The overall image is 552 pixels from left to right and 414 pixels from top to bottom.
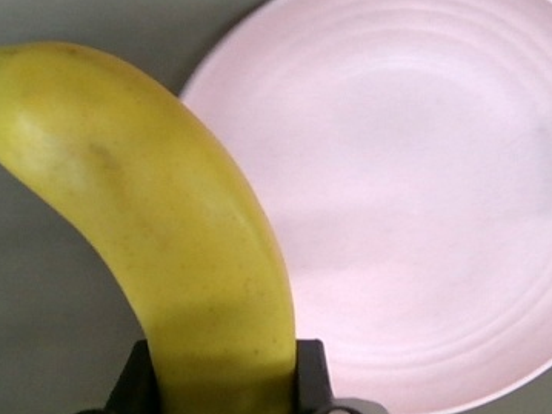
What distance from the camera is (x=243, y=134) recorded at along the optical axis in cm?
24.5

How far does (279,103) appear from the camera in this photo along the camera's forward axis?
0.794 feet

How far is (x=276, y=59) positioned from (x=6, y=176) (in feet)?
0.423

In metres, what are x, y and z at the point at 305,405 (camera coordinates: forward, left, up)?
(0.130, -0.006, -0.042)

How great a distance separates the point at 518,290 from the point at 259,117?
14.1 cm

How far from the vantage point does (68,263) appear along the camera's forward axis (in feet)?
0.904

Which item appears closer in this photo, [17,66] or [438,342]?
[17,66]

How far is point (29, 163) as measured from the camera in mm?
123

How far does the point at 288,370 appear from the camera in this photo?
139mm

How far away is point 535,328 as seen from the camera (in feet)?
0.897

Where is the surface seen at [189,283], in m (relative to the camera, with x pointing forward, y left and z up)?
(0.126, 0.018, -0.016)

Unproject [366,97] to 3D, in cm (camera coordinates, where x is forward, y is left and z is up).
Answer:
(24.3, -3.7, 4.5)

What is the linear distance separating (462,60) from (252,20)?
0.087 meters

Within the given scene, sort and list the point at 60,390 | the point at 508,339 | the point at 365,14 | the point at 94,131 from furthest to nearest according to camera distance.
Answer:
the point at 60,390 > the point at 508,339 > the point at 365,14 > the point at 94,131

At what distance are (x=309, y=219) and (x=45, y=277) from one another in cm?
12.6

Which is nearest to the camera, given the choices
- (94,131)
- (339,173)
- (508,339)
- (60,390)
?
(94,131)

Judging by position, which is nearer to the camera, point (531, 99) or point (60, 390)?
point (531, 99)

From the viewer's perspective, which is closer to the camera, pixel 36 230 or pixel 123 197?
pixel 123 197

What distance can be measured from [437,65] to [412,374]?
0.468 feet

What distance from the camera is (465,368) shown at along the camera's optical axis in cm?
28.2

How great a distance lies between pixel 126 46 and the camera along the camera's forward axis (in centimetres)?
24.1

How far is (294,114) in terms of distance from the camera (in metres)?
0.244

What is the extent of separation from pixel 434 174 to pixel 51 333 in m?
0.193
